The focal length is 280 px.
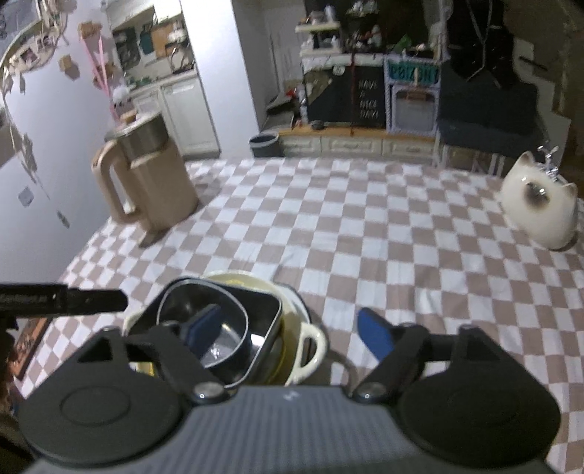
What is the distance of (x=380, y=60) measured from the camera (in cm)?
157.9

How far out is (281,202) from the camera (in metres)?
0.522

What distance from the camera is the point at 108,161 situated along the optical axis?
0.377m

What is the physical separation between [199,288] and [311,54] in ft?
6.760

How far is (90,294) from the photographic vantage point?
0.523ft

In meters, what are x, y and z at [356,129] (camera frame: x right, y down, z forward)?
(0.510, -0.848, 2.020)

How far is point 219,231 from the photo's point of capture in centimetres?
48.5

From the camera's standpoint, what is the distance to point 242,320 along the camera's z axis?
9.38 inches

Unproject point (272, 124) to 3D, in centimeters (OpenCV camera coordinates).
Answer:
(-17.3, -99.2, 228.3)

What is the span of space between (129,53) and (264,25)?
69.90 inches

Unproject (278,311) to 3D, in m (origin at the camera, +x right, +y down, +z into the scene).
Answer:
(-0.012, 0.064, 0.233)

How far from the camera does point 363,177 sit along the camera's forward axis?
542 mm

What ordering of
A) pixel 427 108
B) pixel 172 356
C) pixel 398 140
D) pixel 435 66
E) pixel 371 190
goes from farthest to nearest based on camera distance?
pixel 398 140, pixel 427 108, pixel 435 66, pixel 371 190, pixel 172 356

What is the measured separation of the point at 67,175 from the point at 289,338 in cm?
109.3

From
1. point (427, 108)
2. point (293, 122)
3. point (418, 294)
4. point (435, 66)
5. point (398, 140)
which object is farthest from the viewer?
point (293, 122)

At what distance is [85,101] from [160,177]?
2.728 feet

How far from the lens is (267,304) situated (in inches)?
9.73

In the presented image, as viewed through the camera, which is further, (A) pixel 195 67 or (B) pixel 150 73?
(B) pixel 150 73

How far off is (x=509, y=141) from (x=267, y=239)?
74.23 inches

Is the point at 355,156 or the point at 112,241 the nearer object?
the point at 112,241

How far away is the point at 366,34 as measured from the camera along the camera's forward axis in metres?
1.568

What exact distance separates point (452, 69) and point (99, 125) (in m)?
2.029
